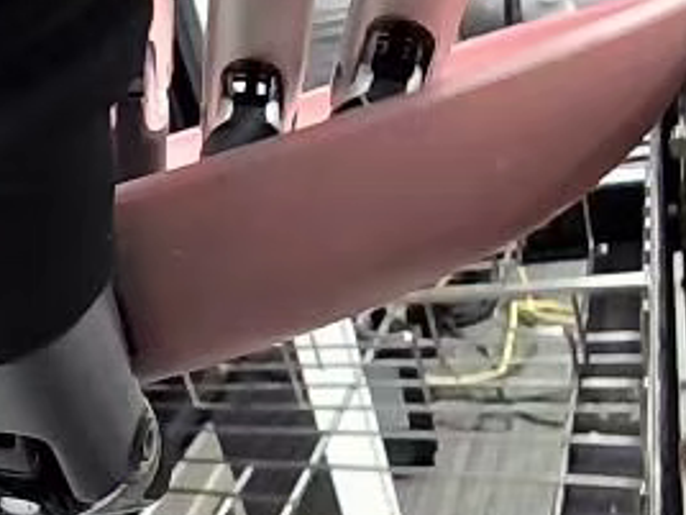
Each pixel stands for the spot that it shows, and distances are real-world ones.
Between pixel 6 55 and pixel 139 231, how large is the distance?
44 mm

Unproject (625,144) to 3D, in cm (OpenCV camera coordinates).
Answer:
(3.7, -1.5, 12.1)

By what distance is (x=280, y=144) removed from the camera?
10.2 centimetres

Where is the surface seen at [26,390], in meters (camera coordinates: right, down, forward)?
(-0.036, 0.015, 0.084)

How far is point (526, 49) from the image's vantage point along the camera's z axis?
0.359ft

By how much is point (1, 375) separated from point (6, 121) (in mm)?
37

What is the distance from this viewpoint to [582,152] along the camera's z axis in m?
0.12

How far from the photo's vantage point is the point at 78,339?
0.09 meters

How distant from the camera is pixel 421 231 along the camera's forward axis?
0.356ft

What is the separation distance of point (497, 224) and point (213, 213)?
3.9cm

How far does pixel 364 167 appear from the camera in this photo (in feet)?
0.34

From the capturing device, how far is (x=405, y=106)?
0.10 meters

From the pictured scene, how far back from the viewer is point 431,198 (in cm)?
10.7

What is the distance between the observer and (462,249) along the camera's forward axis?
0.374 feet

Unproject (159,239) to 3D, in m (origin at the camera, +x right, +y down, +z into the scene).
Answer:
(-0.023, -0.003, 0.099)
